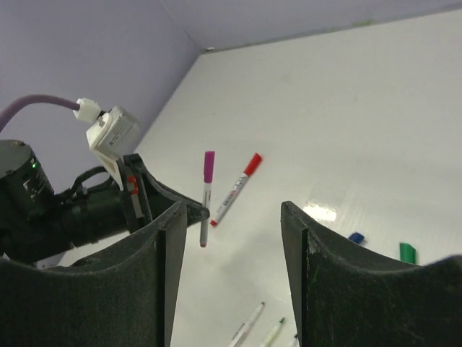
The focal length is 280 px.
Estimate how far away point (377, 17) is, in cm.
52.0
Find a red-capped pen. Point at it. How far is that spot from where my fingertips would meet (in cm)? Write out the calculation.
Where the fingertips would meet: at (233, 207), depth ≈ 15.0 cm
Red-capped pen: at (234, 189), depth ≈ 47.0 cm
Ahead = object depth − fingertip depth = 47.0 − 15.0 = 32.0 cm
Right of the fingertips ≈ 0.0 cm
Down from the fingertips ≈ 0.3 cm
Distance = √(ahead² + right² + down²) = √(32.0² + 0.0² + 0.3²) = 32.0 cm
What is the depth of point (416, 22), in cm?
45.1
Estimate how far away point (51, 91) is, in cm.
63.1
